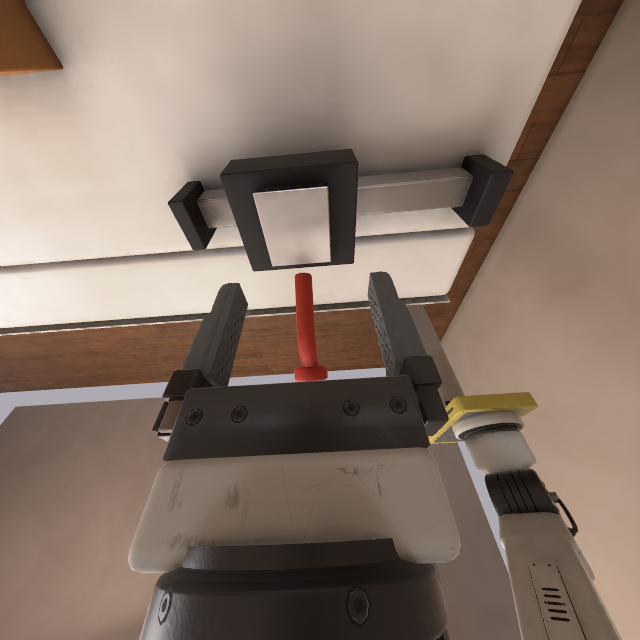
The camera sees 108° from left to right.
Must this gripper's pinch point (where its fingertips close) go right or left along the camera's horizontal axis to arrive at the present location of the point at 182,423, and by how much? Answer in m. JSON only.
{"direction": "left", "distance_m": 0.031}

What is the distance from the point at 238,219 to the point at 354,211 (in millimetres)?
104

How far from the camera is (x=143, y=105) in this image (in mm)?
202

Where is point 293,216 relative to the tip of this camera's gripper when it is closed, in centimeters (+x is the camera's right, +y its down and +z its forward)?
(-1.5, -7.1, 6.9)

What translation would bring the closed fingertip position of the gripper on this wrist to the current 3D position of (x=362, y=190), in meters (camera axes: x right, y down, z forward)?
(0.050, -0.112, 0.103)

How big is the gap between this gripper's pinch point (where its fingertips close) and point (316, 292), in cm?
24.3

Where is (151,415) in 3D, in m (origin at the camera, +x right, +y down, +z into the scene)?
(-1.862, 1.056, 2.566)

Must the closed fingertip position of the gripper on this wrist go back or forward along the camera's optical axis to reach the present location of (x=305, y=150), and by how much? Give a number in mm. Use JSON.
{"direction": "forward", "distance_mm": 101}

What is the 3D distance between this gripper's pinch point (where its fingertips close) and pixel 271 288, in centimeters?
24.4

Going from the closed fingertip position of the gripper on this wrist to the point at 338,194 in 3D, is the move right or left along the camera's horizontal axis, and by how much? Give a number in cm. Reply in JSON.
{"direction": "right", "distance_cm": 2.3}

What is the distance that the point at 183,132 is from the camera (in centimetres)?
21.7

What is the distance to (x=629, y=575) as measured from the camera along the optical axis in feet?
2.659

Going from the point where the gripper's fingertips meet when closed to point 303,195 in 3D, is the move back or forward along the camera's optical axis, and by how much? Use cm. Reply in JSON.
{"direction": "forward", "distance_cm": 5.7}

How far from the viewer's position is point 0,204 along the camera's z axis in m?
0.258

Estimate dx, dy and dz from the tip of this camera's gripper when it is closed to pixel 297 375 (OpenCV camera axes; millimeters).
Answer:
(-15, 74, 111)

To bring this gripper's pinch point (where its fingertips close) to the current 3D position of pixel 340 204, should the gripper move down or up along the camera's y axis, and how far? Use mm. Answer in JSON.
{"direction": "up", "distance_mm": 83}

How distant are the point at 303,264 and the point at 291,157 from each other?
3.68 inches

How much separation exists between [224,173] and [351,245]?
0.124 meters

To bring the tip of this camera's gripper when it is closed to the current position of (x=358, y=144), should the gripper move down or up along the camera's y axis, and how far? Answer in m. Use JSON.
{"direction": "up", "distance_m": 0.155}

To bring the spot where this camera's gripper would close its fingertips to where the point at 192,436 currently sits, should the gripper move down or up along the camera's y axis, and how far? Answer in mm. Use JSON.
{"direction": "down", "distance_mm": 49}
